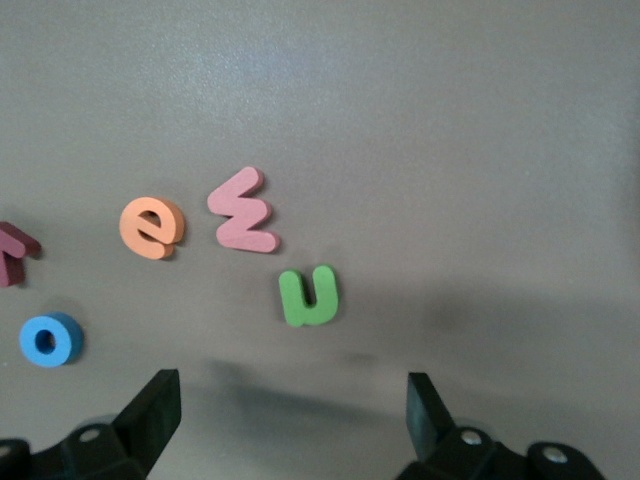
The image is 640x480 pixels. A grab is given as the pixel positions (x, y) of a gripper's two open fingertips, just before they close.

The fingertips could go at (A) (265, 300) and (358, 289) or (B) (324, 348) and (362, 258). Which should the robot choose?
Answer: A

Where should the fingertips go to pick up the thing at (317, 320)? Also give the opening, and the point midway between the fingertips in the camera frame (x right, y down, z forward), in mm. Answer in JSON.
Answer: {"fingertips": [[259, 295], [364, 288]], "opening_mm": 46, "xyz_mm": [-5, 22, 167]}

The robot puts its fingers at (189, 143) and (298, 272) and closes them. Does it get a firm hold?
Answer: No

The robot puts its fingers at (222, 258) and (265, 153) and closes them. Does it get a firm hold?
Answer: Yes

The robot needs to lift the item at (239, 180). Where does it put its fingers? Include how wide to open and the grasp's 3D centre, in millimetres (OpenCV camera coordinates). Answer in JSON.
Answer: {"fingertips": [[222, 258], [270, 156]], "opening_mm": 49, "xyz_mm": [-33, -14, 166]}

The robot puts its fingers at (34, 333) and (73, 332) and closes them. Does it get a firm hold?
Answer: No

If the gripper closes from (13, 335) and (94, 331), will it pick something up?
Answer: Yes

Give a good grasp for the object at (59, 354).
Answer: [[45, 405], [63, 265]]

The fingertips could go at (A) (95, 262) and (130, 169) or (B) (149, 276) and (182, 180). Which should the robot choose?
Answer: B

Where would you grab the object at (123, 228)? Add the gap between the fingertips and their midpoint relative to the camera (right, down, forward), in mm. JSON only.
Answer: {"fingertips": [[146, 173], [166, 280]], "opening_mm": 48, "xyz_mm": [-73, -6, 170]}

